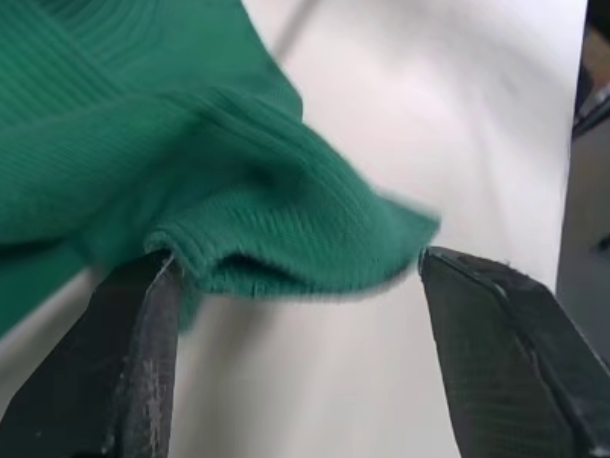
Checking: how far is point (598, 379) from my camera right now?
Point (598, 379) sits 6.4 cm from the camera.
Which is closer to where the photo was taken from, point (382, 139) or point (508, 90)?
Comparing how far point (382, 139) and point (508, 90) are from the camera, the nearer is point (382, 139).
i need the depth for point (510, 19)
The distance between the lens and point (510, 19) is 34.7 cm.
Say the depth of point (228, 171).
Relative to the camera, point (228, 171) sits at a depth of 11.0 cm.
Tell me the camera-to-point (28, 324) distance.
Seen from the camera, point (28, 324) lies at a depth of 10.5 cm.
